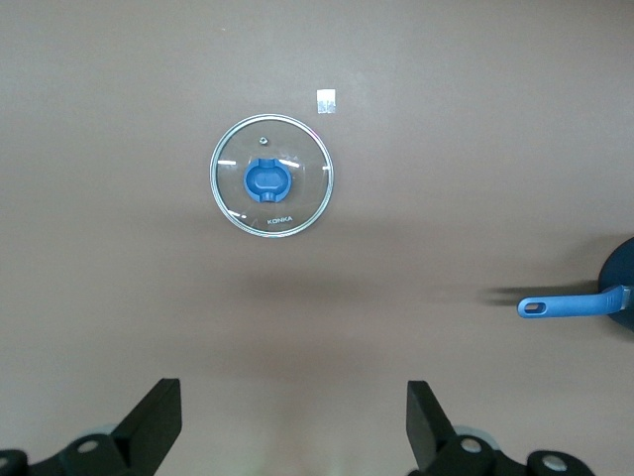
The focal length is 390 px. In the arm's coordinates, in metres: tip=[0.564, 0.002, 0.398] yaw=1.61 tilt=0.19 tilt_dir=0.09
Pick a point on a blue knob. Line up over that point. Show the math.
Blue knob: pixel (267, 176)
Going straight down, the gripper lands at: (309, 209)
Gap right in the picture ≈ -0.051 m
Gap up in the picture ≈ 0.053 m
Picture right, in the arm's axes = (cos(yaw), sin(yaw)) = (cos(1.61), sin(1.61)) = (-0.039, 0.999)
Picture up, in the arm's axes = (-sin(yaw), cos(yaw)) = (-0.999, -0.039)
Move = gap right × picture right + gap up × picture up = -0.051 × (-0.039, 0.999) + 0.053 × (-0.999, -0.039) = (-0.051, -0.053) m
Goal = tip + move = (0.564, 0.002) + (-0.051, -0.053) = (0.513, -0.051) m
Distance to move = √((-0.051)² + (-0.053)²) = 0.074 m
Lined up before the move (within 0.02 m)? 0.074 ≥ 0.02, so no
